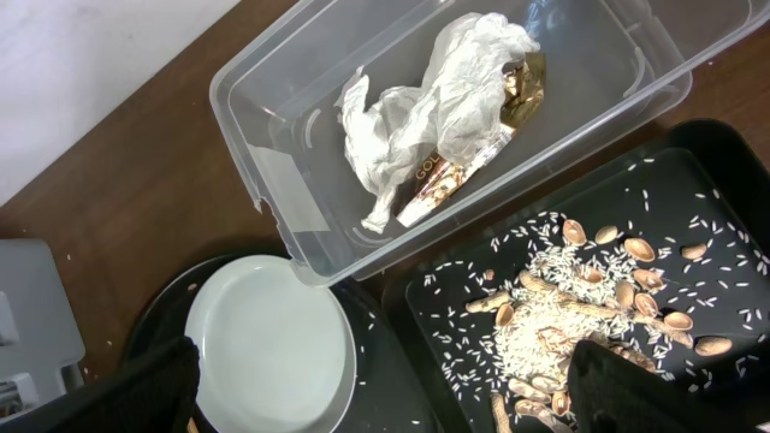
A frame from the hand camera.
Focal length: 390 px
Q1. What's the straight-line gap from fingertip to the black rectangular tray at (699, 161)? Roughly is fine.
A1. 31 cm

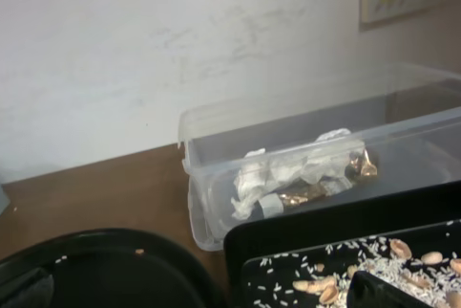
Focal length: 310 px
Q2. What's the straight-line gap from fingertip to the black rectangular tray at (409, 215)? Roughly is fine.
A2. 29 cm

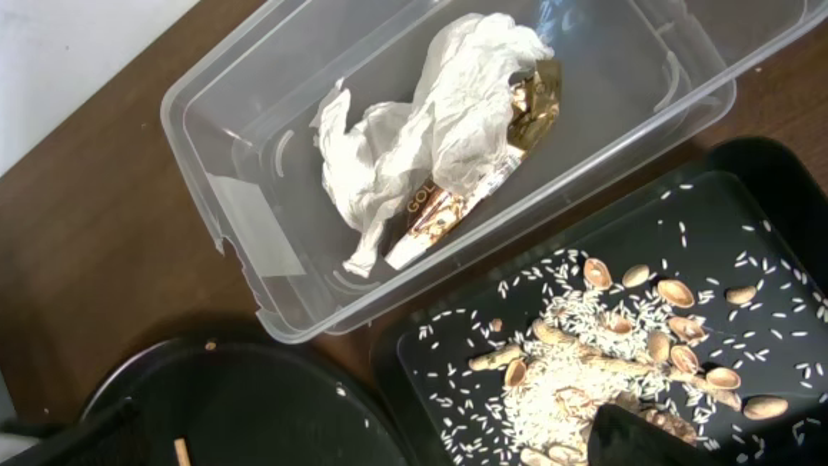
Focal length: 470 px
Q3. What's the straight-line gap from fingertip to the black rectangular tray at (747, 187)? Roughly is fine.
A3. 31 cm

